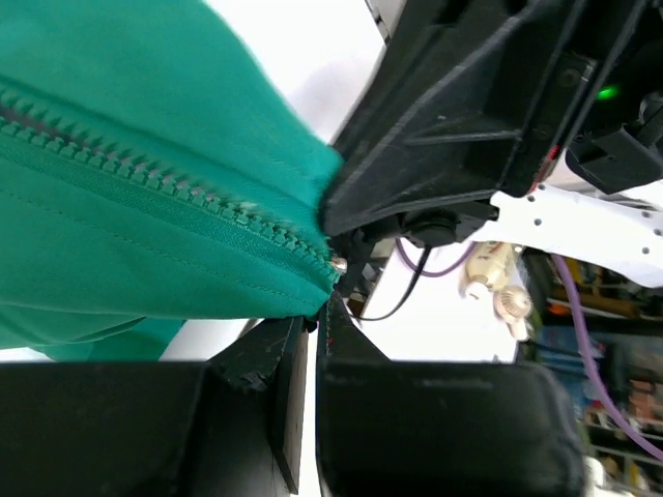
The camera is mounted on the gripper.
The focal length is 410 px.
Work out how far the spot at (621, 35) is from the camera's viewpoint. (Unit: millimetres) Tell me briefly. Roughly 133 mm.
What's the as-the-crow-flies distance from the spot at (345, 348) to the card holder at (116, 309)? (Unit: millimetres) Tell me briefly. The camera can't see the card holder from here.
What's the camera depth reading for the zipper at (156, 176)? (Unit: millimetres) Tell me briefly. About 111 mm.
